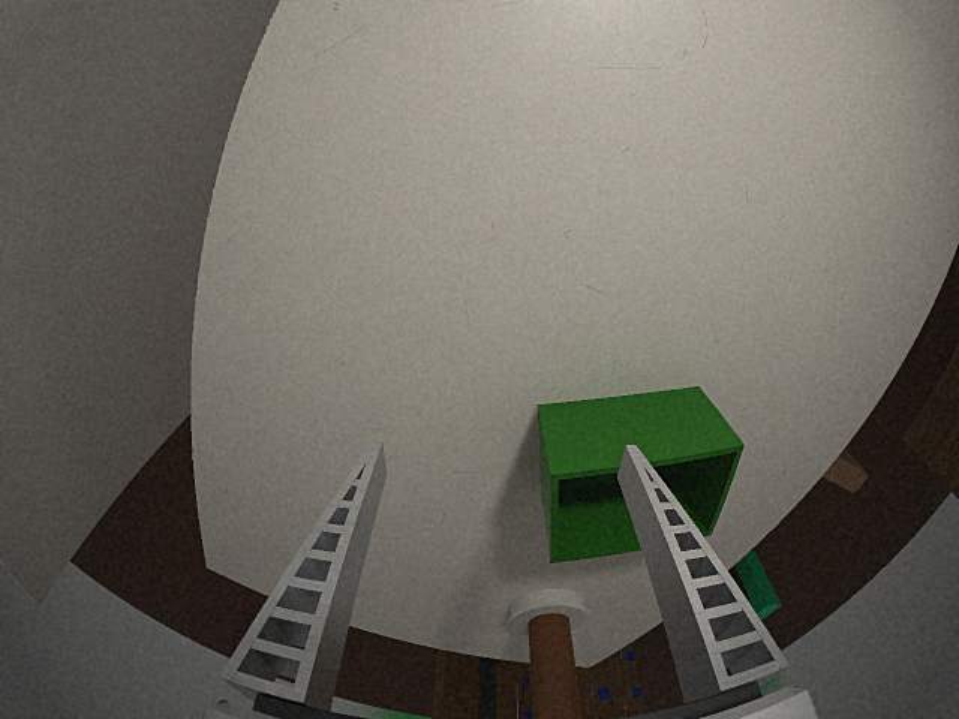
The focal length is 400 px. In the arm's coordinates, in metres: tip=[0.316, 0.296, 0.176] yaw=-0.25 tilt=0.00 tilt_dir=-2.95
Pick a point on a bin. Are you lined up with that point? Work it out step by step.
Bin: at (600, 450)
Going straight down, the gripper lands at: (498, 340)
Error right in the image: about 0.058 m
Error up in the image: about -0.043 m
Image right, in the arm's axes = (cos(yaw), sin(yaw)) = (cos(-0.25), sin(-0.25)) = (0.969, -0.247)
Image up, in the arm's axes = (-sin(yaw), cos(yaw)) = (0.247, 0.969)
Move = error right * image right + error up * image up = 0.058 * (0.969, -0.247) + (-0.043) * (0.247, 0.969) = (0.046, -0.056) m
New position = tip + move = (0.316, 0.296) + (0.046, -0.056) = (0.362, 0.240) m
Length of the move = sqrt(0.046^2 + (-0.056)^2) = 0.072 m
Lined up (within 0.02 m)? 0.072 >= 0.02, so no
